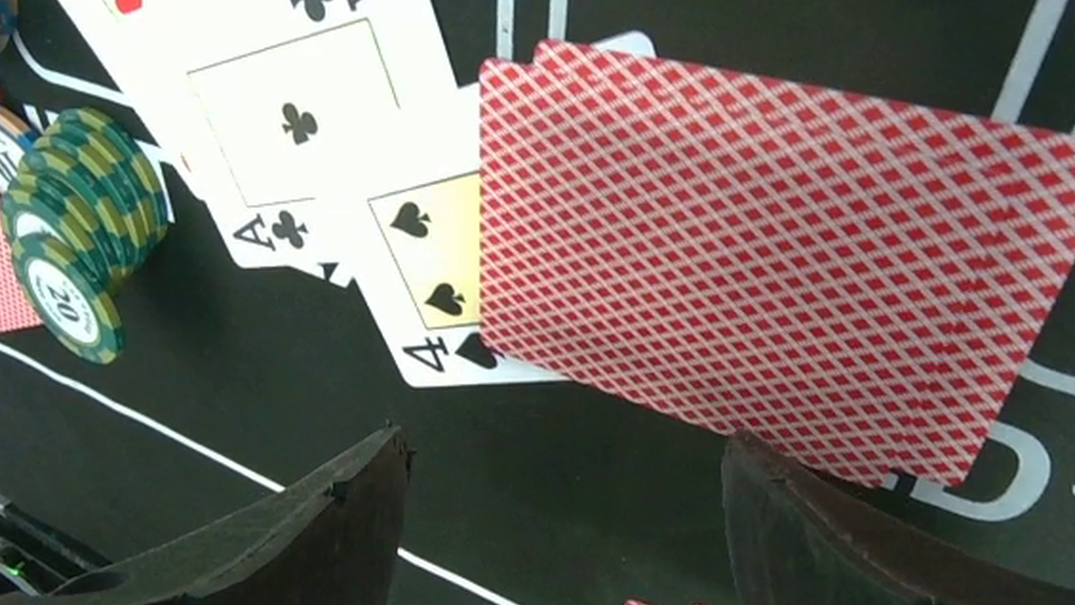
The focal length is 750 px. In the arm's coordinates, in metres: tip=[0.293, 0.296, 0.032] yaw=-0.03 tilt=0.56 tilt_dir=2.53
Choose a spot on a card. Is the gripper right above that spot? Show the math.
Card: pixel (309, 52)
Where the gripper would land: (599, 404)
Offset right in the image ≈ -0.066 m
Offset up in the image ≈ 0.066 m
Image right, in the arm's axes = (cos(yaw), sin(yaw)) = (cos(-0.03), sin(-0.03)) = (1.000, -0.030)
Image up, in the arm's axes = (-sin(yaw), cos(yaw)) = (0.030, 1.000)
Move = offset right × image right + offset up × image up = -0.066 × (1.000, -0.030) + 0.066 × (0.030, 1.000) = (-0.064, 0.068) m
Goal = tip + move = (0.293, 0.296) + (-0.064, 0.068) = (0.229, 0.364) m
Distance to move = √((-0.064)² + 0.068²) = 0.093 m
Lined up (within 0.02 m)? 0.093 ≥ 0.02, so no
